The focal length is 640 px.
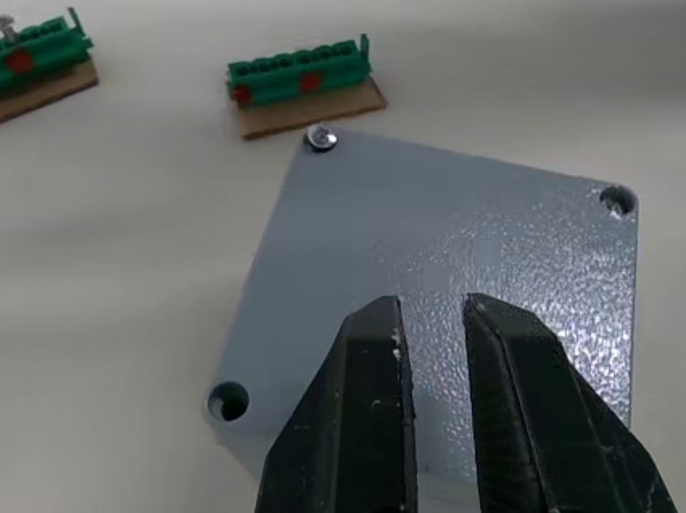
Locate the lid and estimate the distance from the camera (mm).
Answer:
(443, 282), 123 mm

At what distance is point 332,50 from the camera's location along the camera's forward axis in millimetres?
212

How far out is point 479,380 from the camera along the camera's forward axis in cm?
8.3

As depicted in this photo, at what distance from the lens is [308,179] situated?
0.445 ft

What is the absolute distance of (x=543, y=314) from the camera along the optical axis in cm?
11.9

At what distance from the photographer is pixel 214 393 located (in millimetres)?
114

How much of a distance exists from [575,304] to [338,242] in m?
0.048

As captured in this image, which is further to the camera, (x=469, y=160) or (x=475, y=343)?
(x=469, y=160)

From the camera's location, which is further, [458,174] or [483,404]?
[458,174]

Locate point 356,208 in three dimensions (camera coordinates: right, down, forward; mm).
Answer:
(3, -10, 133)

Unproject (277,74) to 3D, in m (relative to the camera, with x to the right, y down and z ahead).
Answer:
(-0.021, -0.059, 0.207)

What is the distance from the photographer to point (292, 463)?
2.57 inches

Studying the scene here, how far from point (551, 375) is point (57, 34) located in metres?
0.203

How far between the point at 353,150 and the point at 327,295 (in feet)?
0.115

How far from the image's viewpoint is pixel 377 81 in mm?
228

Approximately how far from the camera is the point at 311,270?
0.413ft

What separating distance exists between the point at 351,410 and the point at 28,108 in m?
0.196

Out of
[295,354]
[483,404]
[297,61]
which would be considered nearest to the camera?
[483,404]
